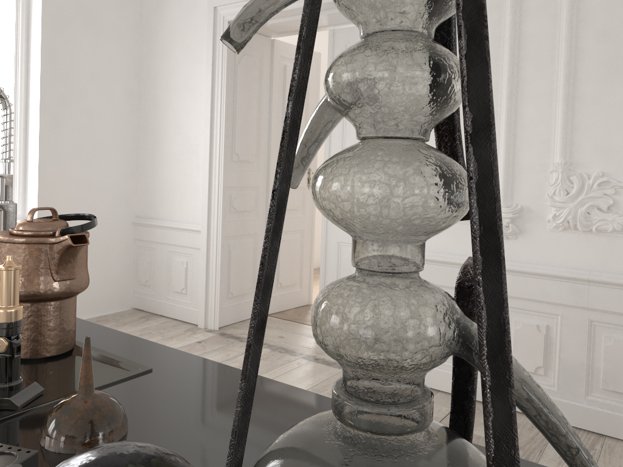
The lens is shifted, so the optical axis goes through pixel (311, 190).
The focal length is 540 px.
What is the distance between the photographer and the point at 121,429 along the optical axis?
724mm

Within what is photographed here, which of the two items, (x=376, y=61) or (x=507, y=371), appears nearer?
(x=507, y=371)

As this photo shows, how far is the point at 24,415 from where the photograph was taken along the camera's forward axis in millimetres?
780

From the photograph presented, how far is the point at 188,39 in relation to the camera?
4.41 meters

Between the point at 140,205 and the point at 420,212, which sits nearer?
the point at 420,212

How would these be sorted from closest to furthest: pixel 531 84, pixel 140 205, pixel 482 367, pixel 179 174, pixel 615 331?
pixel 482 367, pixel 615 331, pixel 531 84, pixel 179 174, pixel 140 205

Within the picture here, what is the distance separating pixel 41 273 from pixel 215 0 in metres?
3.58

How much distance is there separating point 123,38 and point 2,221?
3.64 metres

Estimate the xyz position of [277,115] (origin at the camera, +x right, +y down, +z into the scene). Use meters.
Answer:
(-0.30, -0.65, 4.71)

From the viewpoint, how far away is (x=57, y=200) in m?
4.19

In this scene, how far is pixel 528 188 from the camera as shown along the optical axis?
289 centimetres

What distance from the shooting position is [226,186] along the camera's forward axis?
4.28 metres

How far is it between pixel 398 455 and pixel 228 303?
4.17 m

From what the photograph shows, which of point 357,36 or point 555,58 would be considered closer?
point 555,58

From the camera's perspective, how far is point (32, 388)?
842 mm

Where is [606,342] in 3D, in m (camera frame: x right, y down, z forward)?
(1.47, 0.75, 2.67)

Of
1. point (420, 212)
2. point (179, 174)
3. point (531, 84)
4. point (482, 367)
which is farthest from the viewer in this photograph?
point (179, 174)

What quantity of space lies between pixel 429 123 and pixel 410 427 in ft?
0.63

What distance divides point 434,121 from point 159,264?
4535 mm

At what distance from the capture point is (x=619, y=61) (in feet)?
8.69

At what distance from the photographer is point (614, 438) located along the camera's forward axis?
2.66m

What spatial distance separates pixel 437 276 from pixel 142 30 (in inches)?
132

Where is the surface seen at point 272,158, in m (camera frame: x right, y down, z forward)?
(-0.34, -0.28, 4.69)
